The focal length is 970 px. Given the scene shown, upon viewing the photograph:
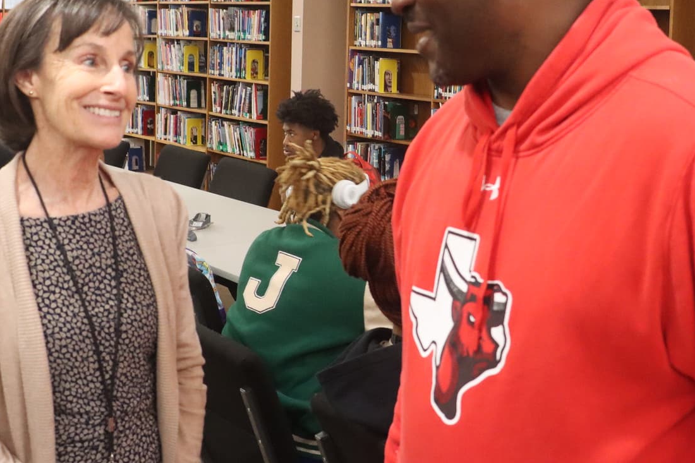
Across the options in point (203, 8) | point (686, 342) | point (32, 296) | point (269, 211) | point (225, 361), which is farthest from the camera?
point (203, 8)

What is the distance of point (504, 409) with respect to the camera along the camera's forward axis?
3.20 feet

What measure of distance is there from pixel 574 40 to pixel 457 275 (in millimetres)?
283

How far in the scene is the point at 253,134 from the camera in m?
7.76

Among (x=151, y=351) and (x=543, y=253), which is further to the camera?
(x=151, y=351)

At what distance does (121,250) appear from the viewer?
1531 millimetres

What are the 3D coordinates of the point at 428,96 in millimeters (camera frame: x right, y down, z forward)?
(523, -873, 6207)

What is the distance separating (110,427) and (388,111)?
205 inches

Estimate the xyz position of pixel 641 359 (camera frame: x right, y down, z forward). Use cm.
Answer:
(27, 12, 90)

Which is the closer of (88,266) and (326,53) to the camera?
(88,266)

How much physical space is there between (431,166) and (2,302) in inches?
25.3

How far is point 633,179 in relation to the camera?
876mm

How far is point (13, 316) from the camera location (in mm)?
1398

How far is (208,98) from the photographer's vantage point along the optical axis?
825 cm

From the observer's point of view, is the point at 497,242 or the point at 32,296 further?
the point at 32,296

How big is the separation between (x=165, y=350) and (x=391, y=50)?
16.4 ft

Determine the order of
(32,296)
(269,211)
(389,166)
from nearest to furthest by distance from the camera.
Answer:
(32,296) < (269,211) < (389,166)

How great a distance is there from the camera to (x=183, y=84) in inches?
337

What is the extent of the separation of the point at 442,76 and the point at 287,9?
6484mm

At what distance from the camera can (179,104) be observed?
8578 millimetres

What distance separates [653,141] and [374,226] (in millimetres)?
1342

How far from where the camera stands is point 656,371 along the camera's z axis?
35.4 inches

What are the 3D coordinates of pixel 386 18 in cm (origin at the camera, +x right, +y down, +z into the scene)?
(27, -145, 649)
